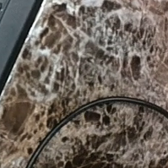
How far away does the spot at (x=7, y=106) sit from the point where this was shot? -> 91mm
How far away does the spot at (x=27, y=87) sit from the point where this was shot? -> 92mm
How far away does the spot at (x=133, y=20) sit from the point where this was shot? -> 98mm
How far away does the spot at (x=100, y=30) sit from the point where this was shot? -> 96mm
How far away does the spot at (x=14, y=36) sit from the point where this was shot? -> 89mm
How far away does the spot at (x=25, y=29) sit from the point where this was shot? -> 90mm
